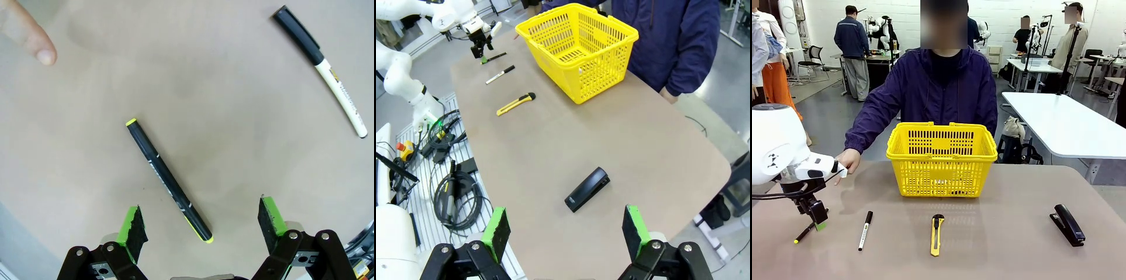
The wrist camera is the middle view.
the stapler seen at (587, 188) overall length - 11.5 cm
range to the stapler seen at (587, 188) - 45.9 cm
